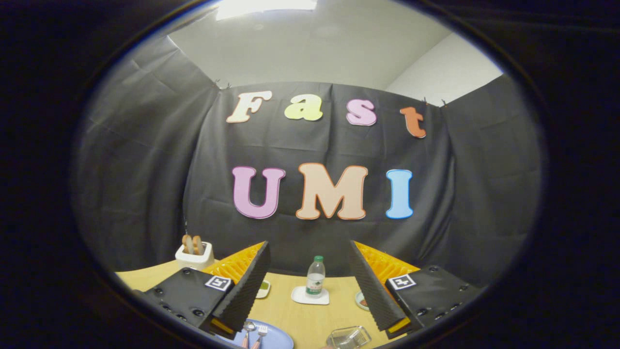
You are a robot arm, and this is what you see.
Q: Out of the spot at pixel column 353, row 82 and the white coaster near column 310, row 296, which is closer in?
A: the white coaster near column 310, row 296
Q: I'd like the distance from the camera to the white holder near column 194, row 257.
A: 35.3 cm
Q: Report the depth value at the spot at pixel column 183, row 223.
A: 71.3 cm
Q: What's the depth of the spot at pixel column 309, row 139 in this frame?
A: 83.2 cm
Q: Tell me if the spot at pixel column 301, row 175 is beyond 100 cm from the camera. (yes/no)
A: no
